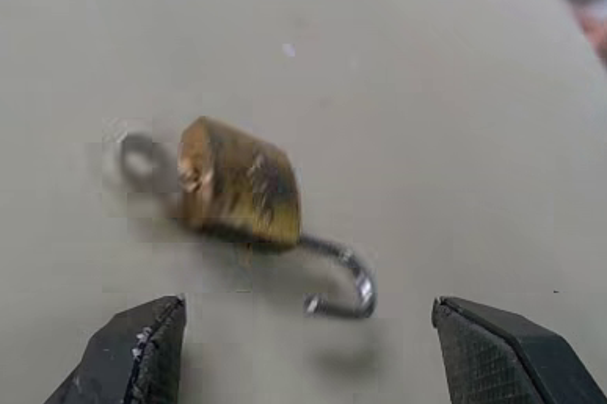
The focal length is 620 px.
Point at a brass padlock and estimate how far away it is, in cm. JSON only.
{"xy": [237, 177], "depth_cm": 11.5}
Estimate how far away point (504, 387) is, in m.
0.076
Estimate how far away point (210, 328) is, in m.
0.111
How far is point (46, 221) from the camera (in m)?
0.103
